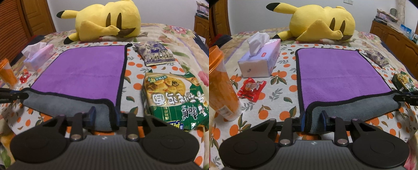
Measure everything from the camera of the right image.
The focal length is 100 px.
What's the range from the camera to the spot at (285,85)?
0.222 metres
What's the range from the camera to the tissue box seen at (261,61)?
0.199 metres
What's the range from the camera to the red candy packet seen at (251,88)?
0.184 metres
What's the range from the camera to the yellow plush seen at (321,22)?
0.342 metres
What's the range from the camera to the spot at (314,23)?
0.346 metres
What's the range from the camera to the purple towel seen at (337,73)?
0.267 metres
